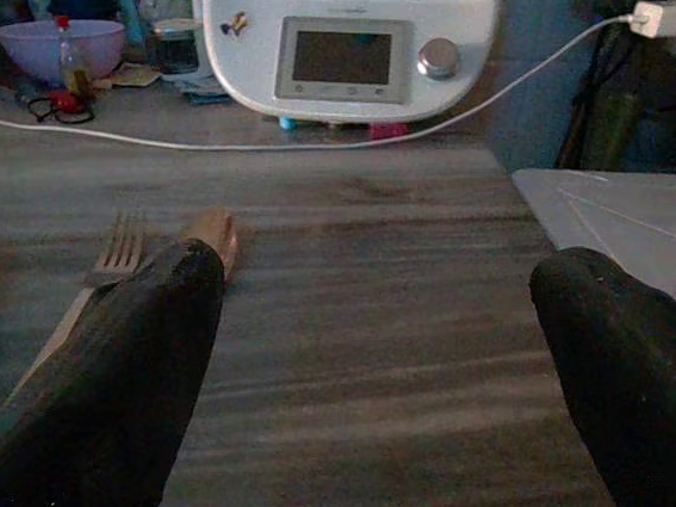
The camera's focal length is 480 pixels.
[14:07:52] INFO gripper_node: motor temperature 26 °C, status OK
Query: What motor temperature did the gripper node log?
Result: The gripper node logged a motor temperature of 26 °C.
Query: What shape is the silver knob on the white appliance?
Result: Round
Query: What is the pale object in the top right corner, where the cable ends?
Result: a white plug or charger
Query: Depth to the fork @ (109, 258), please. (in mm)
Result: 263 millimetres
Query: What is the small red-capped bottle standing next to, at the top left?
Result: a purple bowl
